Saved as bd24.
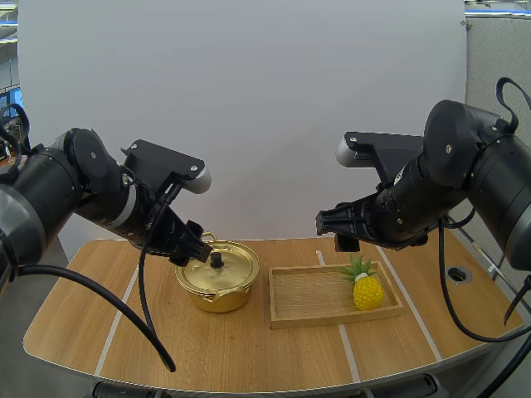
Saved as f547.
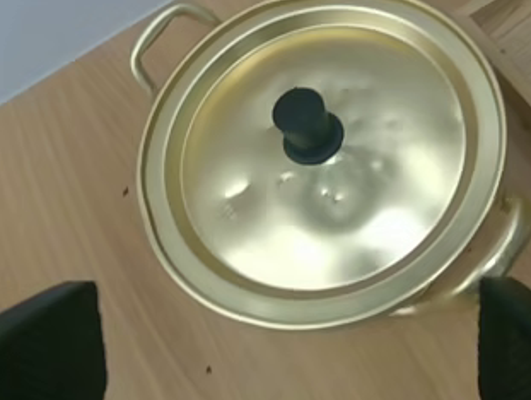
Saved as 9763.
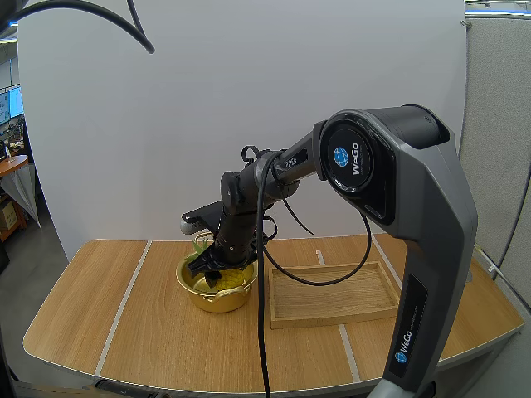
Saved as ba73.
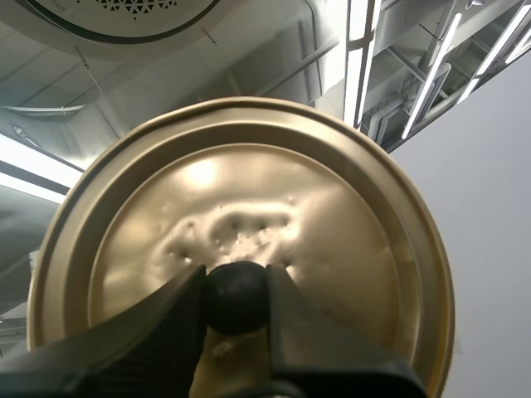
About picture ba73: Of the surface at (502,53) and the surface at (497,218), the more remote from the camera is the surface at (502,53).
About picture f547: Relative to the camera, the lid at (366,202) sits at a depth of 11.0 in.
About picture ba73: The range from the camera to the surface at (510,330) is 20.9 in.
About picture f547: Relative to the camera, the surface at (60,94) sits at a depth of 18.1 in.
